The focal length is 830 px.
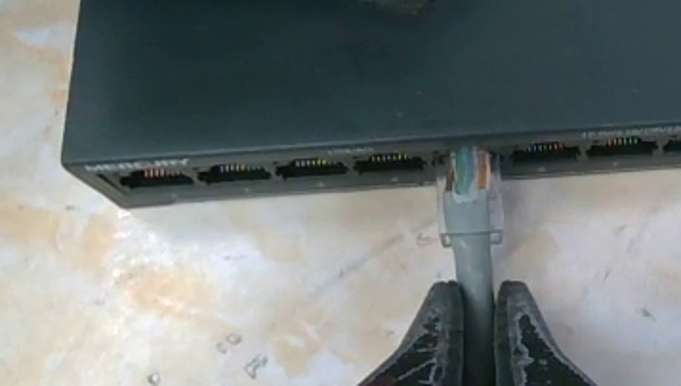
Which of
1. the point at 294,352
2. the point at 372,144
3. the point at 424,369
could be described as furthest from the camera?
the point at 294,352

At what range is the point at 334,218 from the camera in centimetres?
16.8

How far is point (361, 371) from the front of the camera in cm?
15.7

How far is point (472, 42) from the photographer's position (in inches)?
5.57

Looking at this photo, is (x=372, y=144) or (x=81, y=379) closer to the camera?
(x=372, y=144)

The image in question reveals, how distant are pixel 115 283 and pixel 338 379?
0.158 feet

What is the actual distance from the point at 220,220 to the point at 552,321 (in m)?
0.069

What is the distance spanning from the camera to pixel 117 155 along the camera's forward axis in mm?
147

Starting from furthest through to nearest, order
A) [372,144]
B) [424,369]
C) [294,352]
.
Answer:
[294,352] > [372,144] > [424,369]

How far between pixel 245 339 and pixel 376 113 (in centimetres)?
5.3

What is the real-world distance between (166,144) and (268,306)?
39 millimetres

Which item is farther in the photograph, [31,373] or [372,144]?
[31,373]

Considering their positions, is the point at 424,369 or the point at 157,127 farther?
the point at 157,127

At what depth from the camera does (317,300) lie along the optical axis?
16.3 cm

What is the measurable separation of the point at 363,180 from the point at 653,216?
0.189 ft

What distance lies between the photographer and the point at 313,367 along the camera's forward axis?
0.522ft

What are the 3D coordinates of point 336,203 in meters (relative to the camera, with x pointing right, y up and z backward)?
(0.000, -0.002, -0.169)

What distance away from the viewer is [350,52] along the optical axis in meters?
0.145

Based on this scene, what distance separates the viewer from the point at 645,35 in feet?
0.449

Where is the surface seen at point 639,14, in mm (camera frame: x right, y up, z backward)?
(53, 32, -138)

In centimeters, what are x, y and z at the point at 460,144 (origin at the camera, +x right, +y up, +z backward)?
(2.1, 0.8, -14.0)

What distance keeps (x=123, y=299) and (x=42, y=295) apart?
0.052 ft

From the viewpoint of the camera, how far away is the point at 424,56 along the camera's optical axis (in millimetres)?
142
